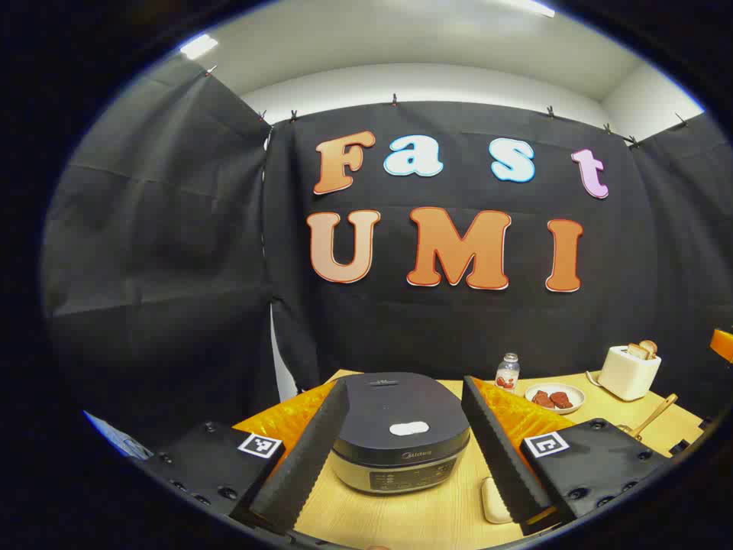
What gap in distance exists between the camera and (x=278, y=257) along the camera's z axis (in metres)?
1.08

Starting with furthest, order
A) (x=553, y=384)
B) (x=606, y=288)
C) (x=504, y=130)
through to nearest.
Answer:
1. (x=504, y=130)
2. (x=606, y=288)
3. (x=553, y=384)

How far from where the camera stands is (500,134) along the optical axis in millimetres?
741

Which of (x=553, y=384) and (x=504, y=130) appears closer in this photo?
(x=553, y=384)

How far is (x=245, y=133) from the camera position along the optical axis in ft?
2.95

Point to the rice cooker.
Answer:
(402, 431)

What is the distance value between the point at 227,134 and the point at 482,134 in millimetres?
1104

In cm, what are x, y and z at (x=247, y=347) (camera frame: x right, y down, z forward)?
(-52.1, 34.4, 92.4)

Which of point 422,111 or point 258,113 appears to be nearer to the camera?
point 422,111

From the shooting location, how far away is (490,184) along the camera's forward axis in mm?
768

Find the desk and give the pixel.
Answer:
(402, 511)

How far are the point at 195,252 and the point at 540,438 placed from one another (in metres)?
0.95

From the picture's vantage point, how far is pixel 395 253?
0.89 meters

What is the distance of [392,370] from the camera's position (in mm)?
916

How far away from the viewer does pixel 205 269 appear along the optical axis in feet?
2.46

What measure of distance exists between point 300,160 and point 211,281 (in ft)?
2.39

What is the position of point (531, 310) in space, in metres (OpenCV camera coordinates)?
(0.589, 0.147, 0.727)

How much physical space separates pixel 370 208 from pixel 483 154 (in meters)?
0.52

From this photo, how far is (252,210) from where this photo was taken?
1.03 m
